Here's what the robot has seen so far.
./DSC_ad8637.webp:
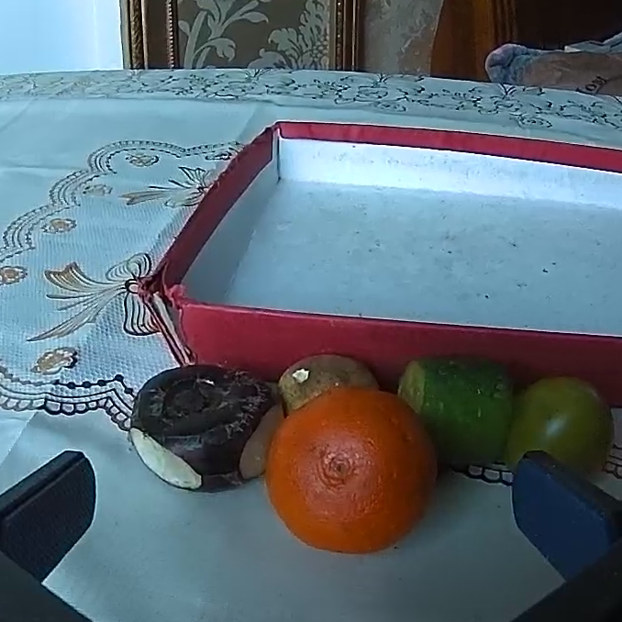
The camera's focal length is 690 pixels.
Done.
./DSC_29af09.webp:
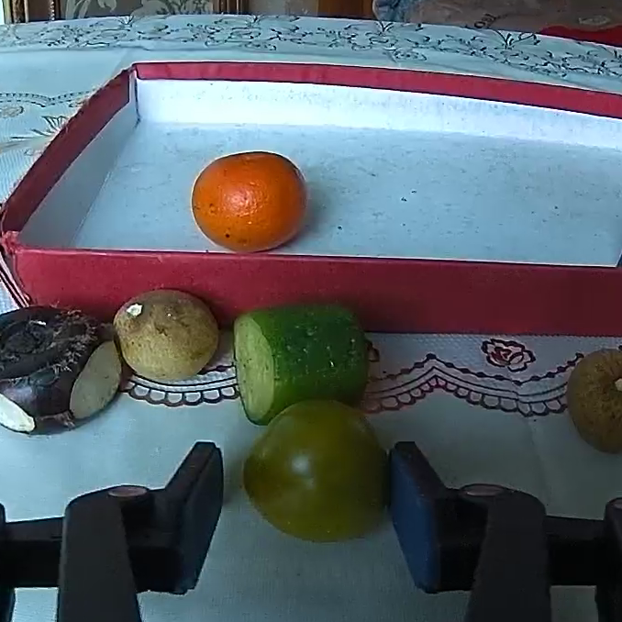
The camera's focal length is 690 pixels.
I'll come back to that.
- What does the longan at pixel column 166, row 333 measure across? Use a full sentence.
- The breadth of the longan at pixel column 166, row 333 is about 32mm.
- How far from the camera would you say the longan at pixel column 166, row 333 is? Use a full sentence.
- Judging by eye, the longan at pixel column 166, row 333 is 195mm from the camera.
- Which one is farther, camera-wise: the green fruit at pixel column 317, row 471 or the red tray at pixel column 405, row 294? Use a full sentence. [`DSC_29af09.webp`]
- Comparing the green fruit at pixel column 317, row 471 with the red tray at pixel column 405, row 294, the object at greater depth is the red tray.
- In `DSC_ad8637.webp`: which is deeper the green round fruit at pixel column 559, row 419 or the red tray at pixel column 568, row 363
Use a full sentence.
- Of the green round fruit at pixel column 559, row 419 and the red tray at pixel column 568, row 363, the more remote from the camera is the red tray.
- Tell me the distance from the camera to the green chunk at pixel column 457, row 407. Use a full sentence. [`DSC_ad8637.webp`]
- The range from the camera to the green chunk at pixel column 457, row 407 is 187mm.
